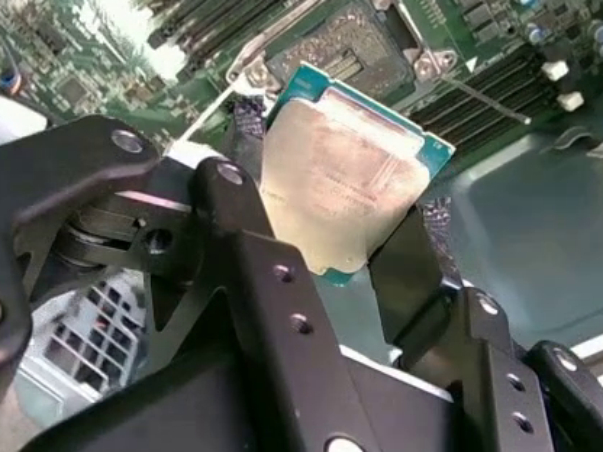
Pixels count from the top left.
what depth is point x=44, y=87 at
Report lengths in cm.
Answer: Around 29.8 cm.
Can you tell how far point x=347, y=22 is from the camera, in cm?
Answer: Around 28.0 cm.
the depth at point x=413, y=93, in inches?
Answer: Around 11.9 in.
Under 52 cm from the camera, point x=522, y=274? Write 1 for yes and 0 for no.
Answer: 1
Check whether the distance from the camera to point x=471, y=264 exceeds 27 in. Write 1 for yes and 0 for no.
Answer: 0
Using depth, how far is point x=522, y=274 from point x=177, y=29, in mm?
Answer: Around 196 mm.
